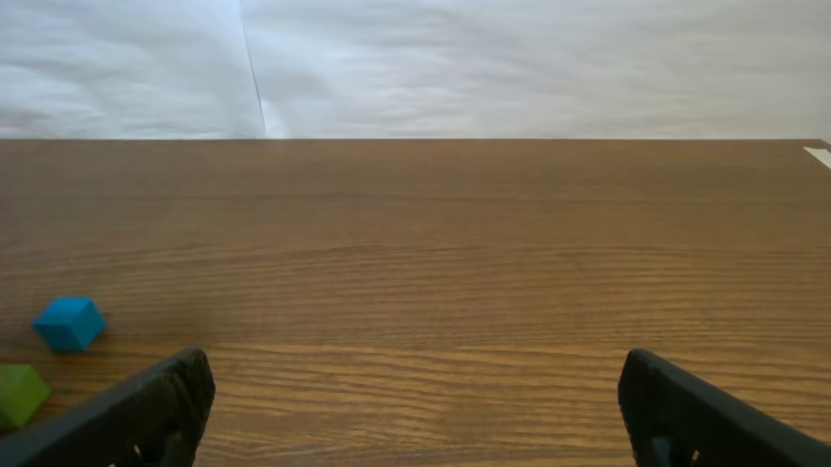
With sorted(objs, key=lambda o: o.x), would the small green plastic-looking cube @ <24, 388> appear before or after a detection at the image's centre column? before
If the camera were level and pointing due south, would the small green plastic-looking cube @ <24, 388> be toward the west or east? east
